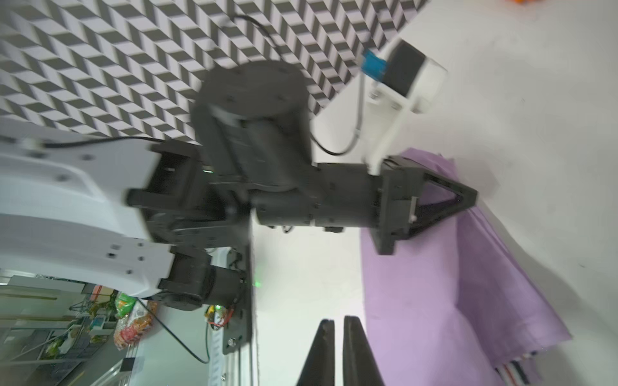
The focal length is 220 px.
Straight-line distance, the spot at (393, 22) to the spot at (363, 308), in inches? My estimate is 18.7 in.
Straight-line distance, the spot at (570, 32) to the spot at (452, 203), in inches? My estimate is 8.6 in.
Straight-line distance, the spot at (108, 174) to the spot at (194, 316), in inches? My estimate is 18.0 in.
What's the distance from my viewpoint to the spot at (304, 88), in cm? Close to 12.1 cm.
